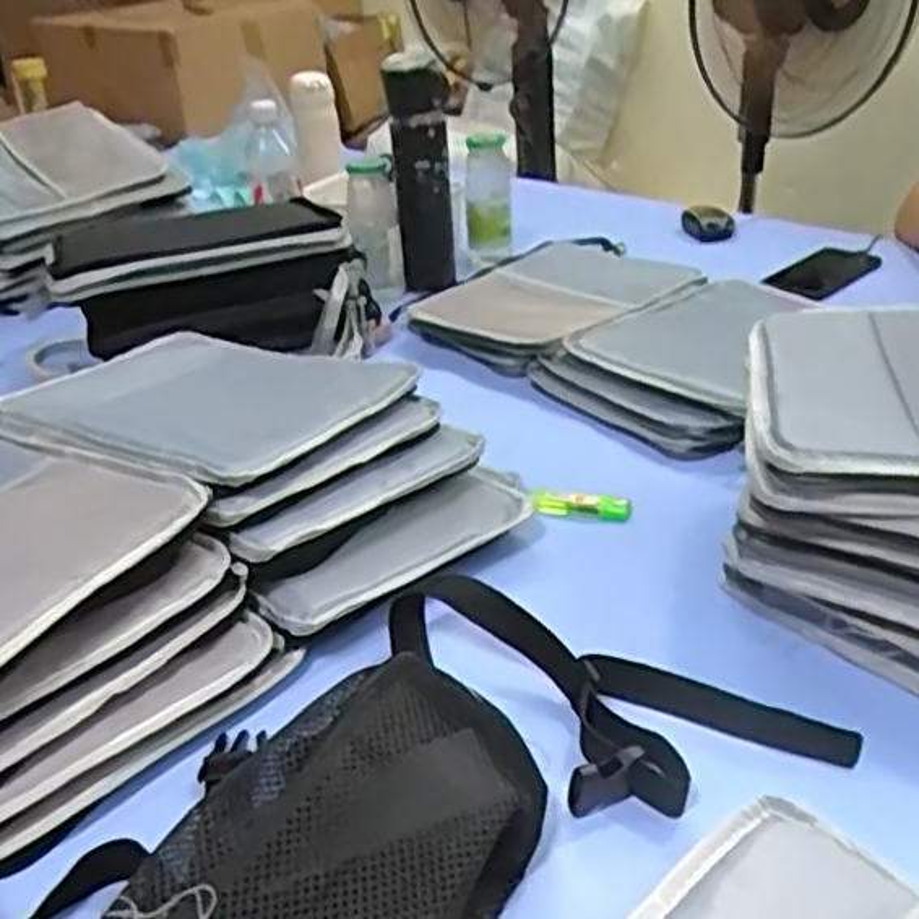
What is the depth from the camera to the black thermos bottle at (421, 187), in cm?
111.3
